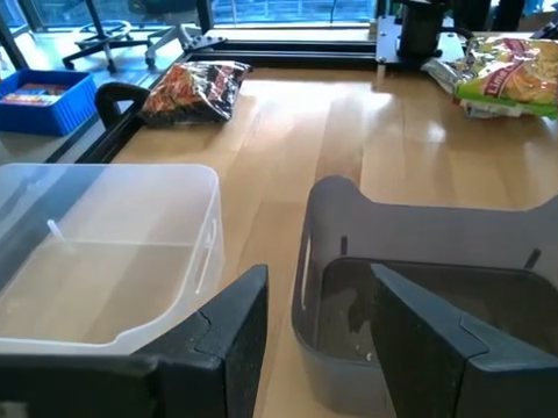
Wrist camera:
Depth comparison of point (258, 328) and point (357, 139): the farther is point (357, 139).
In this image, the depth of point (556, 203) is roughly 9.9 in.
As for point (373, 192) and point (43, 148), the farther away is point (43, 148).
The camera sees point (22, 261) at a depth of 12.8 in.
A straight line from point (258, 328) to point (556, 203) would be 10.0 in long.
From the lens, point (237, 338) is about 2.6 in away.
